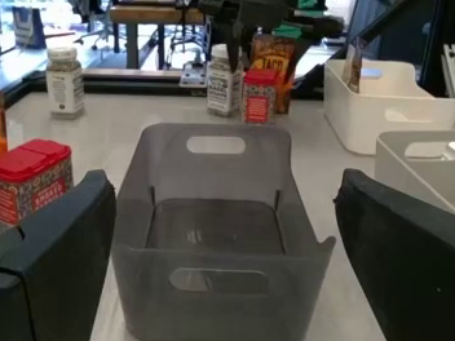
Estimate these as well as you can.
The distance from the fingertips to the grey tray seen at (213, 212) is 0.338 metres.
